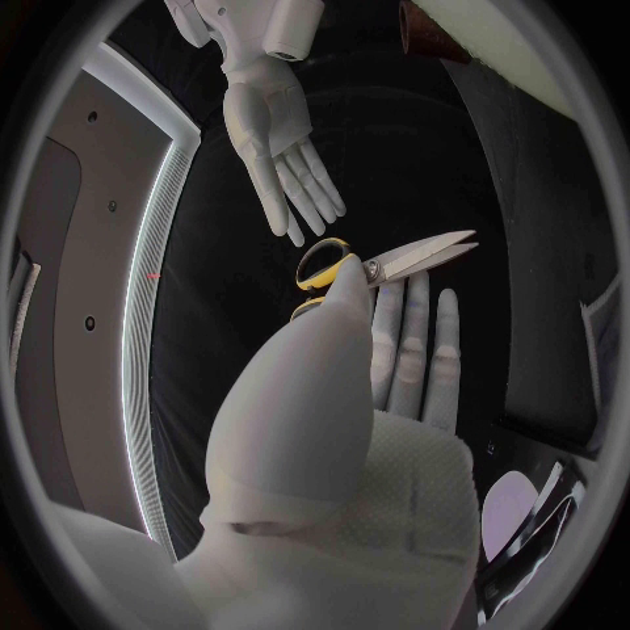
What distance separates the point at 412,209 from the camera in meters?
0.444

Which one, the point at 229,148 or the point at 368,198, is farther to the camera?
the point at 229,148

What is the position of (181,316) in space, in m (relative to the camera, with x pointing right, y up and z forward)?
(-0.686, -0.012, 0.757)

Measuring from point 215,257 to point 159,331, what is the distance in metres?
0.604

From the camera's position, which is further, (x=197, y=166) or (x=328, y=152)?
(x=197, y=166)

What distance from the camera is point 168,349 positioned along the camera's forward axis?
0.779 m

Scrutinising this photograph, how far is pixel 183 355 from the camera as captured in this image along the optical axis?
722 millimetres

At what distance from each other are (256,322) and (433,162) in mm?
749

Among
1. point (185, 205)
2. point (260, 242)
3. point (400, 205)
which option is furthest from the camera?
point (185, 205)

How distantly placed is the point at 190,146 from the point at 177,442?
154.4cm

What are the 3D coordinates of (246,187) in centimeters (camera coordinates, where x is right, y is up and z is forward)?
(-32.1, 46.4, 70.1)

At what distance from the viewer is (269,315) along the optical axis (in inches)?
23.17

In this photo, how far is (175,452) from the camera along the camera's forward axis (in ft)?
2.268

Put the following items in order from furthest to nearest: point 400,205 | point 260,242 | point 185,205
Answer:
point 185,205 > point 260,242 > point 400,205

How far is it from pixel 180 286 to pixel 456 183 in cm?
125.8

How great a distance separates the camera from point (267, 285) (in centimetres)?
60.4

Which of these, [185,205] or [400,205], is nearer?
[400,205]

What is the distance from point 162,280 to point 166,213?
0.387 meters

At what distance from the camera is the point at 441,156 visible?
422mm

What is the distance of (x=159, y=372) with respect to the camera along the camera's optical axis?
0.804m

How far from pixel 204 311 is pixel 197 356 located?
0.163 metres

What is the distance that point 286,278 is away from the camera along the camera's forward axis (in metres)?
0.580

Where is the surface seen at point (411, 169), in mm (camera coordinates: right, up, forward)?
(304, 369, 454)
